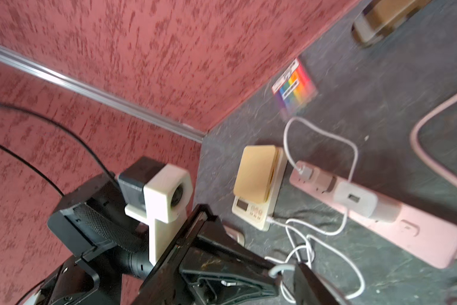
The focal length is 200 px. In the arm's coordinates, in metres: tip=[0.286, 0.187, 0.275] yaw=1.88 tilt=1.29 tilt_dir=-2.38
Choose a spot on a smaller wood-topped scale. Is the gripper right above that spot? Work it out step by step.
Smaller wood-topped scale: pixel (257, 178)
Going straight down, the gripper lands at: (438, 293)
Error right in the picture ~ -0.222 m
Error up in the picture ~ 0.217 m
Picture right, in the arm's axes = (cos(yaw), sin(yaw)) = (cos(1.88), sin(1.88)) = (-0.304, 0.953)
Picture up, in the arm's axes = (-sin(yaw), cos(yaw)) = (-0.953, -0.304)
Move = error right * picture right + error up * picture up = -0.222 * (-0.304, 0.953) + 0.217 * (-0.953, -0.304) = (-0.139, -0.278) m
Target = tip + move = (0.286, 0.187) + (-0.139, -0.278) = (0.147, -0.091) m
Length of the move = sqrt((-0.139)**2 + (-0.278)**2) = 0.311 m
Lined up (within 0.02 m)? 0.311 >= 0.02, so no
